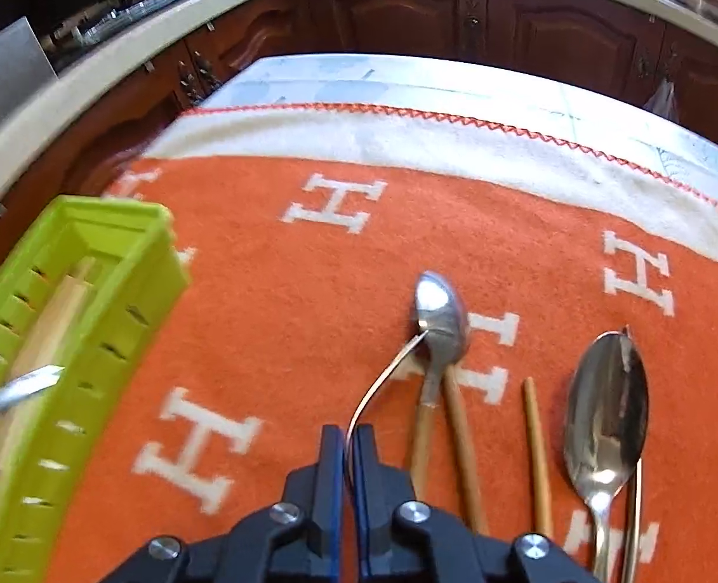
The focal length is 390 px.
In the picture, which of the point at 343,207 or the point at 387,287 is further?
the point at 343,207

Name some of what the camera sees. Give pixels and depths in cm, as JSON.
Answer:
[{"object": "orange cloth", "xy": [280, 290], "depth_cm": 18.2}, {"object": "large spoon", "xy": [606, 405], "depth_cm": 11.6}, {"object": "steel spoon", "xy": [439, 312], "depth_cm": 15.3}]

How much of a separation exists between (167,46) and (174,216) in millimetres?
300

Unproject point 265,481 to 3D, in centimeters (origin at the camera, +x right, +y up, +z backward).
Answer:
(-3.5, -7.1, -13.1)

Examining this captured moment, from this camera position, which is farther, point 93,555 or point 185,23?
point 185,23

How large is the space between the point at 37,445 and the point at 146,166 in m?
0.237

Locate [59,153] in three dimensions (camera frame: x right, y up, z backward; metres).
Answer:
(-0.282, 0.143, -0.274)

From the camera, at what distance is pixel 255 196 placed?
227 millimetres

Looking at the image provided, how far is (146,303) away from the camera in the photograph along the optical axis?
0.163m

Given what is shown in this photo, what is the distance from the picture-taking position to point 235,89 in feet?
1.134

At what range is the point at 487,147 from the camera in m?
0.235

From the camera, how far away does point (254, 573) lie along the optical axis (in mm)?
54

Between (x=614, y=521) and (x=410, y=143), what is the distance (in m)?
0.236

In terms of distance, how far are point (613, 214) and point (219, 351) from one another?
0.228 meters

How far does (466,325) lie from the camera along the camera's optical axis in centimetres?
15.7

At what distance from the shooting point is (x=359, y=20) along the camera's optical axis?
0.665m

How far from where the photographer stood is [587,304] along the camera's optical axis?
16.1cm

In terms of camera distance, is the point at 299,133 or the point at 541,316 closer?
the point at 541,316
